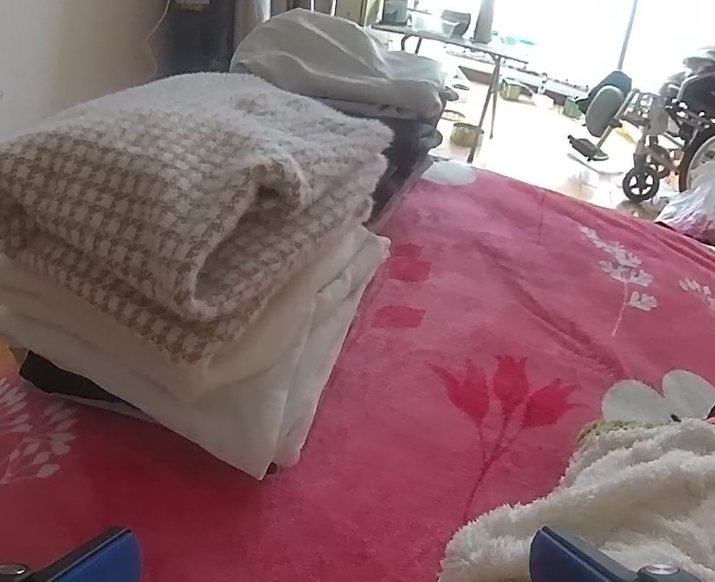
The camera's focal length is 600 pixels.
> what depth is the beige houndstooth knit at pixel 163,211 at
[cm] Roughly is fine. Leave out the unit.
32
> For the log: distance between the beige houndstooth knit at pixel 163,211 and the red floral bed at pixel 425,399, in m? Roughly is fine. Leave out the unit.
0.28
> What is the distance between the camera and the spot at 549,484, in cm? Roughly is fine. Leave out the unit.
44
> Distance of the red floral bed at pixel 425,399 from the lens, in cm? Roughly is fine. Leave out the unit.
51
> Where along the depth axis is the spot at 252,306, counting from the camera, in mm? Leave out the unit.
349
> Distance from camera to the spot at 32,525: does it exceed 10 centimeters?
yes
